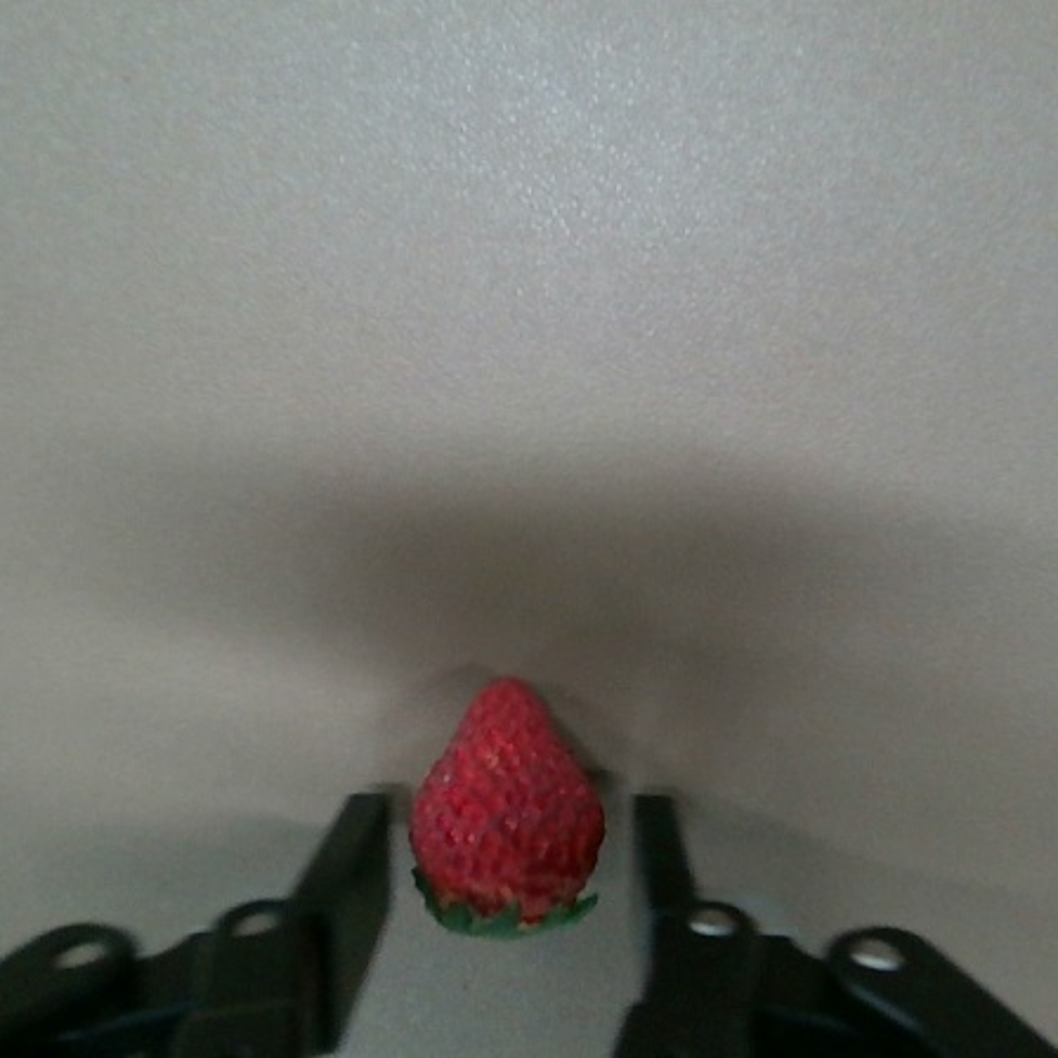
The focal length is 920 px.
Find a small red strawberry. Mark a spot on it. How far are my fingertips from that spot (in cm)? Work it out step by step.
Where the fingertips would meet: pixel (507, 847), depth ≈ 16.4 cm
Small red strawberry: pixel (506, 815), depth ≈ 13.1 cm
Forward = object depth − fingertip depth = 13.1 − 16.4 = -3.3 cm
Right of the fingertips ≈ 0.2 cm
Down from the fingertips ≈ -1.7 cm
Distance = √(forward² + right² + down²) = √((-3.3)² + 0.2² + (-1.7)²) = 3.7 cm
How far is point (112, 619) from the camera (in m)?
0.154
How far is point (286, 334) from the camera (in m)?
0.145
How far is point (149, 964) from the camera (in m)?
0.115
